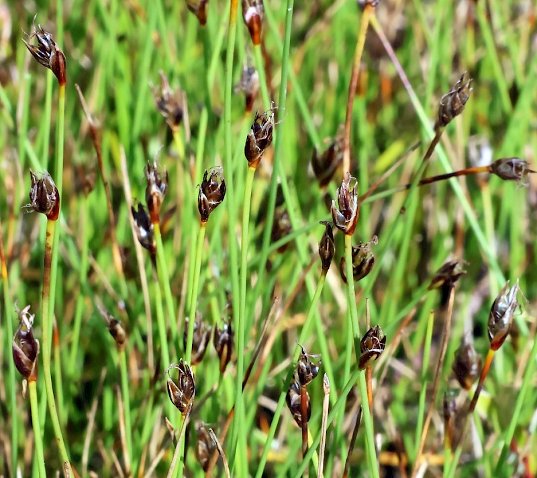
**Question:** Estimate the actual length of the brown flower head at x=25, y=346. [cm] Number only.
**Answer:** 1.0

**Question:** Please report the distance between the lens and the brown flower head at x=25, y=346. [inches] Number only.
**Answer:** 5.1

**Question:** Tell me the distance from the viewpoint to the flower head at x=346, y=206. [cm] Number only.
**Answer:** 12.4

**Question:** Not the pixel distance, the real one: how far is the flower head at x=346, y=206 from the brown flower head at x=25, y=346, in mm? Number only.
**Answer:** 50

